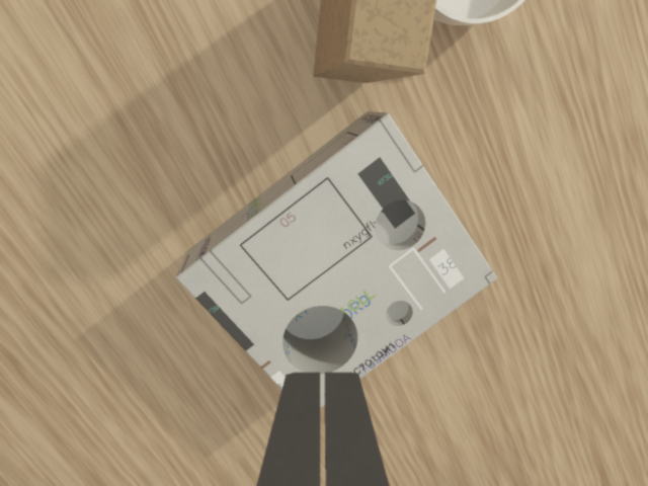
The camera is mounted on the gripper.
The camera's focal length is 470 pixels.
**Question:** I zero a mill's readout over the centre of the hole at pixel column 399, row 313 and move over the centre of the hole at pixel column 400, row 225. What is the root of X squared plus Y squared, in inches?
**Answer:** 1.1 inches.

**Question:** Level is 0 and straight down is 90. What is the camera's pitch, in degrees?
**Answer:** 72 degrees.

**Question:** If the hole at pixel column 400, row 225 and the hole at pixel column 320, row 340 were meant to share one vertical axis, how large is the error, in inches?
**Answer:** 1.7 inches.

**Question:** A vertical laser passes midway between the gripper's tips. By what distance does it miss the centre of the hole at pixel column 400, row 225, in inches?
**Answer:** 1.3 inches.

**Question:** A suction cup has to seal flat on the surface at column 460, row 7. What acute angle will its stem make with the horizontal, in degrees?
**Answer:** 90 degrees.

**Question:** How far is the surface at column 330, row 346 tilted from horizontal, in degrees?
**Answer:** 90 degrees.

